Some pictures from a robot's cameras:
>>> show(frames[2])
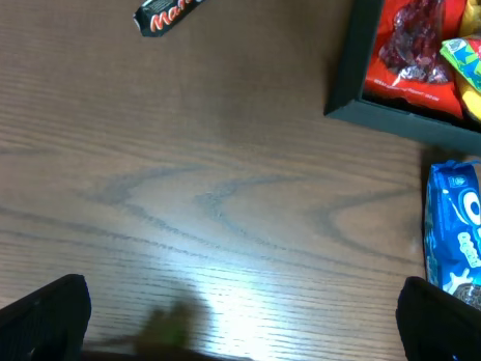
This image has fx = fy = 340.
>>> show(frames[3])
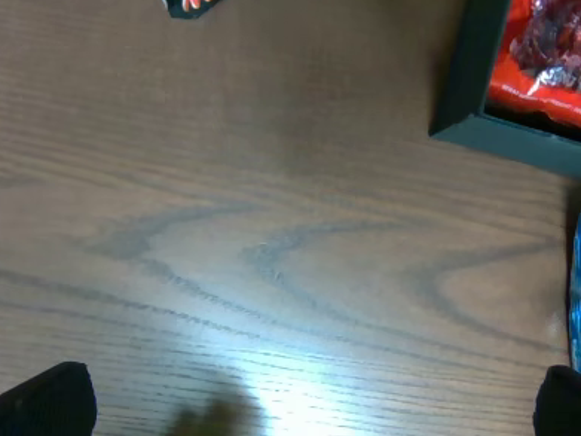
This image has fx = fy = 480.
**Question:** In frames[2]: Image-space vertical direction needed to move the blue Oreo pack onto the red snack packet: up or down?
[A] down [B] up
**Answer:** B

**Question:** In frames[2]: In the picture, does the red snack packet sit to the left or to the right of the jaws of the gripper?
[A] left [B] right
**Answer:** B

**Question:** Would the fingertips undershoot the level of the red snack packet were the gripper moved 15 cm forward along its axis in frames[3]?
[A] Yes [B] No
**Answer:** A

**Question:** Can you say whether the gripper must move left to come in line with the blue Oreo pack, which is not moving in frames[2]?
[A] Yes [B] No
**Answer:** B

